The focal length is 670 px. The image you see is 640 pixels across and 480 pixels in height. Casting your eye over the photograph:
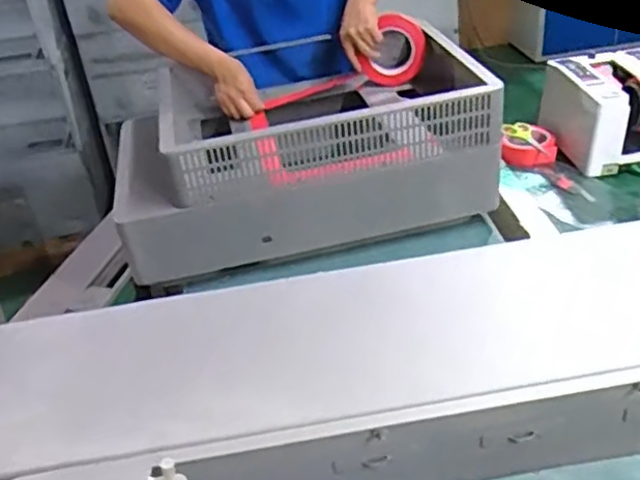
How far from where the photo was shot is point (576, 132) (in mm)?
1112

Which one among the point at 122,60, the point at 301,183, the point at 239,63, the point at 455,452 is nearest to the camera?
the point at 455,452

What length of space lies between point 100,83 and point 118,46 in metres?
0.143

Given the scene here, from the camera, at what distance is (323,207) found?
98.5cm

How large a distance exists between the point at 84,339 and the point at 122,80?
1.809 metres

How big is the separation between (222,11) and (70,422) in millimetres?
1024

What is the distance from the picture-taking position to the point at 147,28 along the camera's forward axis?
1.099m

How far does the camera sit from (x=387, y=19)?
3.710 feet

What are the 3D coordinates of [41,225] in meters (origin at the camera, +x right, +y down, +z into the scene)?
(-0.894, -0.048, 2.170)

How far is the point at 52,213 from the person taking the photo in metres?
2.180

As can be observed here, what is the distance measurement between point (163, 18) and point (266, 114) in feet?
0.736

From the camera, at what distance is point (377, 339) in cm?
37.3

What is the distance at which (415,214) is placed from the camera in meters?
1.021

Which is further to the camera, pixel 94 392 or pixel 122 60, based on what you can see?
pixel 122 60

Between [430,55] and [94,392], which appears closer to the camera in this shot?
[94,392]

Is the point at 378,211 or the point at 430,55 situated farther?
the point at 430,55

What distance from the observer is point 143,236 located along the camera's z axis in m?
0.932

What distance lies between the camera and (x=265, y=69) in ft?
3.955

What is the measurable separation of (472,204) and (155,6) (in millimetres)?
594

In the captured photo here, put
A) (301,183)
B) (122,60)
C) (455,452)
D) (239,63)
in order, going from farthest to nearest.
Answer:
1. (122,60)
2. (239,63)
3. (301,183)
4. (455,452)

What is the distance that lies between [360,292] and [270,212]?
0.590 m

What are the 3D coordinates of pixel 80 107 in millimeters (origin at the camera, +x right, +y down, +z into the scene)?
(-725, -402, 2040)

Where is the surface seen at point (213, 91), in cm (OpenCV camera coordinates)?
(-17.7, -24.7, 112.4)
